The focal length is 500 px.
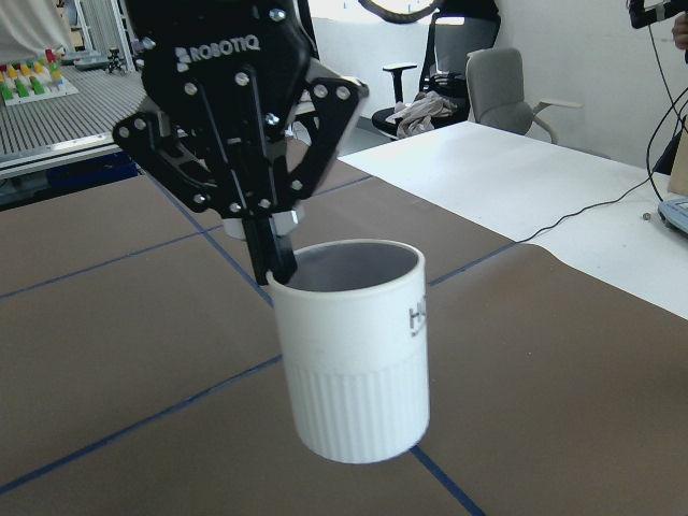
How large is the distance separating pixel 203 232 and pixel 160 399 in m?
0.420

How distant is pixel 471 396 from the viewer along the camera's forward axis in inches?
21.63

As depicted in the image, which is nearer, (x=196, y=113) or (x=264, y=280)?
(x=196, y=113)

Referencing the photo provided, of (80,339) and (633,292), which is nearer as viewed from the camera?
(80,339)

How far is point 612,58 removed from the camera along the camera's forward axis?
7.758ft

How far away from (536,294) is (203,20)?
60.3 centimetres

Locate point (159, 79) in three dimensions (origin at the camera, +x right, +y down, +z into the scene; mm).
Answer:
(-88, -84, 234)

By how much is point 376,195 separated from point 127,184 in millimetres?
607

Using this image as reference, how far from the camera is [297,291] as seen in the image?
24.0 cm

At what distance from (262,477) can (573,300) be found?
466 mm

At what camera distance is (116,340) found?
682 mm

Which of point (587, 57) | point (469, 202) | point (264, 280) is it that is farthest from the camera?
point (587, 57)

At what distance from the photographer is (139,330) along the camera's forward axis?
695mm

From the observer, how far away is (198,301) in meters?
0.747

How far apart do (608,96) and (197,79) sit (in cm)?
268.6

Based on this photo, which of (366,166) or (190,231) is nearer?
(190,231)

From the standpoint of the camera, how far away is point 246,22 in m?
0.219

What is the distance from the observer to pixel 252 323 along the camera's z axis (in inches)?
27.30

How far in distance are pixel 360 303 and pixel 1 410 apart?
1.845 feet

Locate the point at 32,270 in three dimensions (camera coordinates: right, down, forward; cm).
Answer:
(-54.3, 2.4, 86.2)

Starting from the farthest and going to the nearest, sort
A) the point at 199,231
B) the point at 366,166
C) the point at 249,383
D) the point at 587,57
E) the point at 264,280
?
the point at 587,57 → the point at 366,166 → the point at 199,231 → the point at 249,383 → the point at 264,280

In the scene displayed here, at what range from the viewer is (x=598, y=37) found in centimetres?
238.2

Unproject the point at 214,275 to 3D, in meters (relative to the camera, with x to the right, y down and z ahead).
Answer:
(-0.212, 0.031, 0.806)
